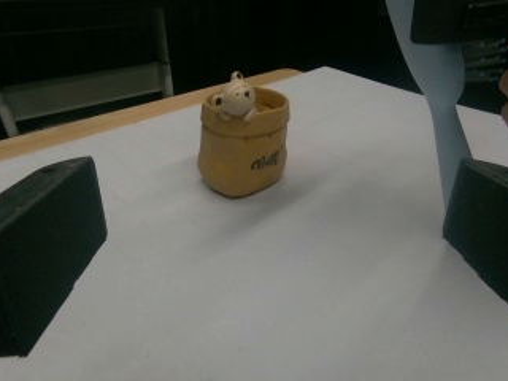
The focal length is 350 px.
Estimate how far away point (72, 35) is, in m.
1.485
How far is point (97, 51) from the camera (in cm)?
158.1
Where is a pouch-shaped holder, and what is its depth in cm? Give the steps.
Pixel: (243, 143)
Endpoints: (238, 198), (248, 82)
Size in pixels = √((248 - 238)² + (198 - 82)²) = 116 px
Physical size ≈ 10.0 cm
Distance from the camera = focal length × physical size / size in pixels = 350 × 10.0 / 116 = 30.2 cm
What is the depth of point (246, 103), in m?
0.259
